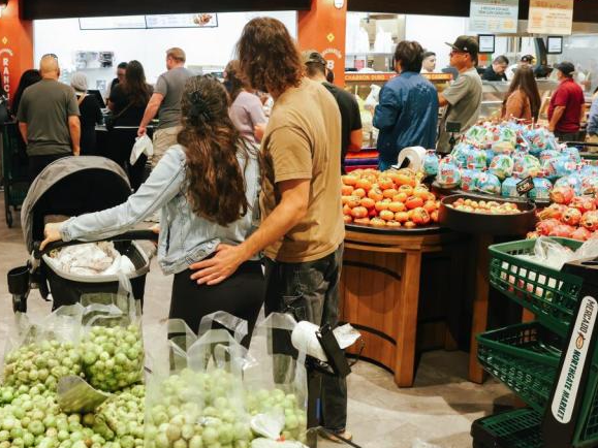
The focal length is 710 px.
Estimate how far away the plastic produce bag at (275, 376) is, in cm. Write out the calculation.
Edge pixels: (278, 313), (284, 437)
Real size ≈ 30.5 cm
Size in pixels = √((284 - 278)² + (437 - 313)²) = 124 px
Distance = focal length · real size / size in pixels = 710 · 30.5 / 124 = 174.6 cm
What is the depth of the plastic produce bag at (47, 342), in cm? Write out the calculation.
Edge pixels: (52, 312), (52, 388)
Real size ≈ 22.7 cm
Size in pixels = 388 - 312 = 76 px
Distance = focal length · real size / size in pixels = 710 · 22.7 / 76 = 212.1 cm
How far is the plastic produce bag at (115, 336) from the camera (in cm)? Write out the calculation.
Edge pixels: (121, 280), (130, 386)
Real size ≈ 31.8 cm
Size in pixels = √((130 - 121)² + (386 - 280)²) = 106 px
Distance = focal length · real size / size in pixels = 710 · 31.8 / 106 = 213.0 cm
